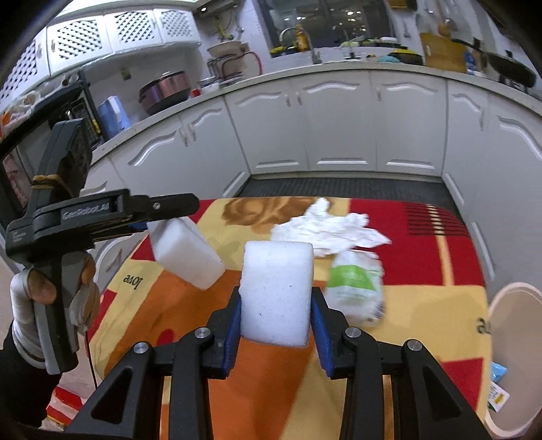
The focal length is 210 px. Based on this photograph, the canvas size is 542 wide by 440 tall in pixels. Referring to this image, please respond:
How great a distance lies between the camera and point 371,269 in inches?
7.24

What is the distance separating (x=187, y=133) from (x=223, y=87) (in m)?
0.80

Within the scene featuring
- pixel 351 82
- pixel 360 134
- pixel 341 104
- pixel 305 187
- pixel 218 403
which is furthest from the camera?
pixel 305 187

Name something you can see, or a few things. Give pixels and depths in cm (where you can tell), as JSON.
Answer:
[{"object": "patterned tablecloth", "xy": [423, 298], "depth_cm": 16.2}, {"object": "green label", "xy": [356, 284], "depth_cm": 17.5}, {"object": "crumpled white tissue", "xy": [332, 230], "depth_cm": 21.7}, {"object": "white trash bin", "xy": [515, 355]}]

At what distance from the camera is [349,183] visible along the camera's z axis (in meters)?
1.21

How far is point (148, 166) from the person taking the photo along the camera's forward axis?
71.4 centimetres

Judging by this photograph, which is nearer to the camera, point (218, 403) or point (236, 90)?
point (218, 403)

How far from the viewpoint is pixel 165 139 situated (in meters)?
0.76

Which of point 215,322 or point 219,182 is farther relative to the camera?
point 219,182

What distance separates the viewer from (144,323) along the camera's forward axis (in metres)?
0.23

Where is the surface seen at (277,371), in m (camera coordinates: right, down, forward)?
(0.005, 0.114, 0.159)

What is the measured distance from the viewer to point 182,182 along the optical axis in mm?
899

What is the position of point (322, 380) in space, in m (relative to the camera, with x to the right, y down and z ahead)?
(0.042, 0.116, 0.142)

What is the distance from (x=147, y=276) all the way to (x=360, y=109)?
120.0cm

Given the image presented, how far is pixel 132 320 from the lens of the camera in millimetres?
237

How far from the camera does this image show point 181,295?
25.1 cm

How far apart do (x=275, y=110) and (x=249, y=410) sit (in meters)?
1.30

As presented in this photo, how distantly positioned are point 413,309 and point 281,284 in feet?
0.48
